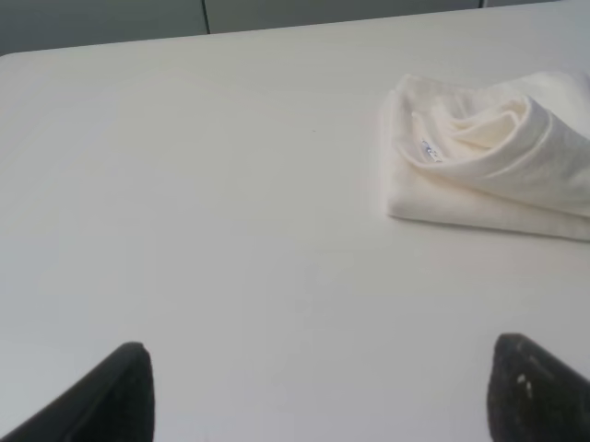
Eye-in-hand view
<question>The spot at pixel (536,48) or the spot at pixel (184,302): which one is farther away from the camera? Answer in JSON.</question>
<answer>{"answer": "spot at pixel (536,48)"}</answer>
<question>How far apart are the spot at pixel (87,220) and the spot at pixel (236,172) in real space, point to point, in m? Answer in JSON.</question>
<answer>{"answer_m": 0.139}</answer>
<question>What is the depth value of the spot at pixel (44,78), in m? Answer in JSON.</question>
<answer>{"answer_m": 0.639}</answer>
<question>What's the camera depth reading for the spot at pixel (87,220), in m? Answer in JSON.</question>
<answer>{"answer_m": 0.497}</answer>
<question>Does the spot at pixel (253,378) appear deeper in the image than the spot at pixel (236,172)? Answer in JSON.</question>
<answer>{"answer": false}</answer>
